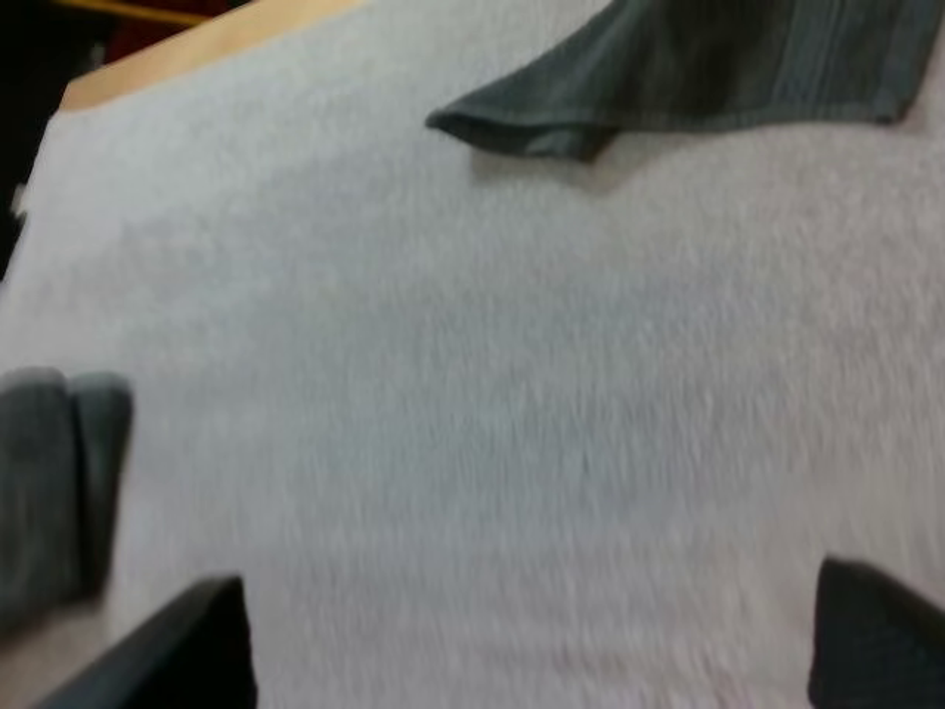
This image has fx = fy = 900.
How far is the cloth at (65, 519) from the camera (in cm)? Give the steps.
True size ≈ 15.7 cm
Edges: (65, 380), (65, 601)
Apparent size = 601 - 380 = 221 px
Distance from the camera = focal length × true size / apparent size = 900 × 15.7 / 221 = 63.9 cm
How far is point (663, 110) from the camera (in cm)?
47.1
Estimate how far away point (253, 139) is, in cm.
69.4
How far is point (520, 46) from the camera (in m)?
0.568
